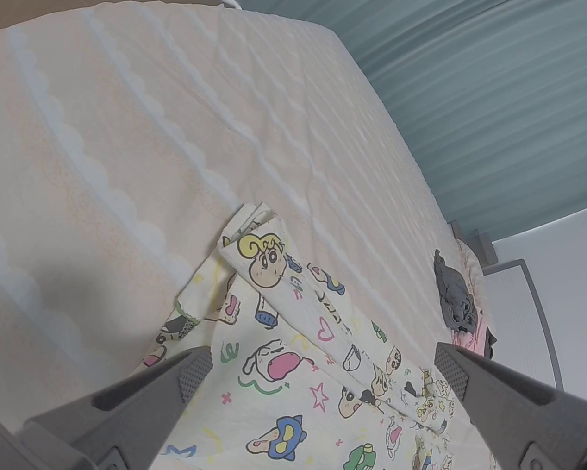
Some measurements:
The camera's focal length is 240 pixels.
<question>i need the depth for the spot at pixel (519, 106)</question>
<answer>about 968 millimetres</answer>
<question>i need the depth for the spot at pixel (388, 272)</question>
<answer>about 399 millimetres</answer>
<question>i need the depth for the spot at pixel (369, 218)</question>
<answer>about 412 millimetres</answer>
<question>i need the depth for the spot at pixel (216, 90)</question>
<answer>about 236 millimetres</answer>
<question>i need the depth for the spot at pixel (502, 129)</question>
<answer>about 1110 millimetres</answer>
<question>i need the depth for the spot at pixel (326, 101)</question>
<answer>about 464 millimetres</answer>
